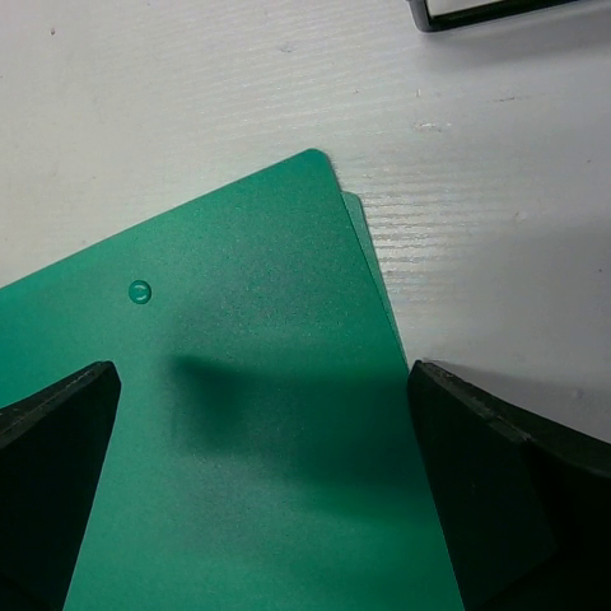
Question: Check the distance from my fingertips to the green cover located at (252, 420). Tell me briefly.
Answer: The green cover located at (252, 420) sits 0.7 in from the gripper's fingertips.

